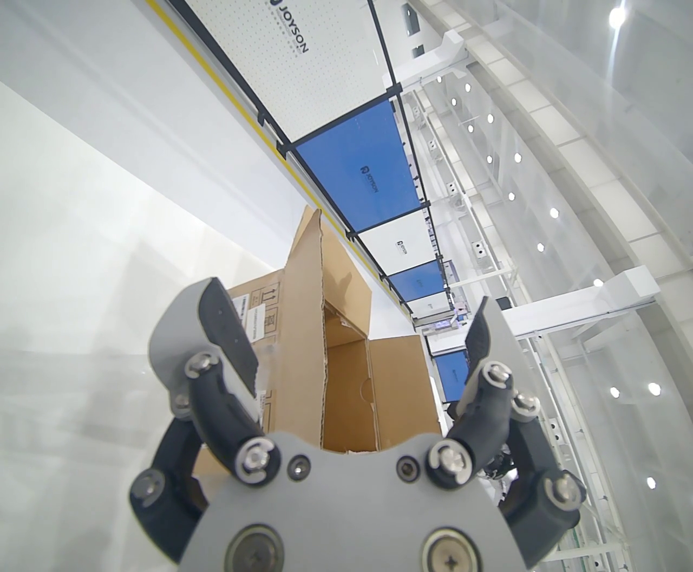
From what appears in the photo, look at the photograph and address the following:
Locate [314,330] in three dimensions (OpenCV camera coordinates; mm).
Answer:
(-32, 37, 217)

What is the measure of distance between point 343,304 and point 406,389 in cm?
21.8

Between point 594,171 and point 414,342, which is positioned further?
point 594,171

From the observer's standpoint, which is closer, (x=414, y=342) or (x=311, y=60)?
(x=414, y=342)

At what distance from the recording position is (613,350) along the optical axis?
500.8cm

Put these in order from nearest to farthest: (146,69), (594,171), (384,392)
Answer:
1. (384,392)
2. (146,69)
3. (594,171)

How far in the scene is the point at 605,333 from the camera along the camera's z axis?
16.872ft

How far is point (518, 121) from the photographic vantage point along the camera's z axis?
5.44 meters

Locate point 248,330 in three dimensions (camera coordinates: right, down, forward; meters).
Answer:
(-0.135, 0.057, 0.330)

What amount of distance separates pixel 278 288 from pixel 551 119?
690.4cm

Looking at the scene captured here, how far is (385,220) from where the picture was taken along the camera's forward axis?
338.5 cm

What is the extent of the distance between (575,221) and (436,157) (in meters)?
3.55

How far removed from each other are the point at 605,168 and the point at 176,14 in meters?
6.52

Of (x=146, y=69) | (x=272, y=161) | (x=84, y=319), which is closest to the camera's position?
(x=84, y=319)

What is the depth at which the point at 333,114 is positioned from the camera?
2141 mm

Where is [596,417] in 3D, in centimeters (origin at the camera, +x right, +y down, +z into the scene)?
(530.4, 288.2, 525.6)

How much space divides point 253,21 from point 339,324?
2.15 metres

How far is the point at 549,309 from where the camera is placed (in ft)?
16.52

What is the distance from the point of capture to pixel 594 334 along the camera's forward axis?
5446mm

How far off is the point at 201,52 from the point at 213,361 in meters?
2.44

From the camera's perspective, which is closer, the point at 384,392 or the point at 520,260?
the point at 384,392

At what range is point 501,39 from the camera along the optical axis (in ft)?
17.14

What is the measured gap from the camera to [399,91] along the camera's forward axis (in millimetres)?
2037
